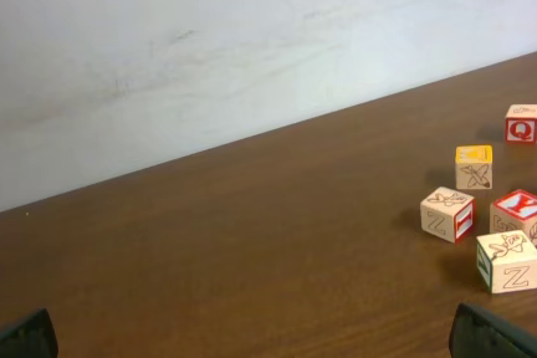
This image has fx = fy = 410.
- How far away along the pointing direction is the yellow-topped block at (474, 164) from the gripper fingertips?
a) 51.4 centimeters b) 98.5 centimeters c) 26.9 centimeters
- c
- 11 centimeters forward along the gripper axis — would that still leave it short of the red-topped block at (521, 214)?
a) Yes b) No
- a
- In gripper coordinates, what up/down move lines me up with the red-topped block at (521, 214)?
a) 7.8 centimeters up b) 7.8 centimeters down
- b
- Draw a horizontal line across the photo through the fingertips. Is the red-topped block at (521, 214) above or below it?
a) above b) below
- a
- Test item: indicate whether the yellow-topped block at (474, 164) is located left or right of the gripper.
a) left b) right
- b
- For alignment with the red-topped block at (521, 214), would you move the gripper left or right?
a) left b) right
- b
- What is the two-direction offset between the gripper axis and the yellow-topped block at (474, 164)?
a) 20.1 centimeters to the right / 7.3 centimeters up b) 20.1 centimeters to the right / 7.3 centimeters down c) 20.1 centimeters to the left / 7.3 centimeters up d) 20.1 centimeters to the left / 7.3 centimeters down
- b
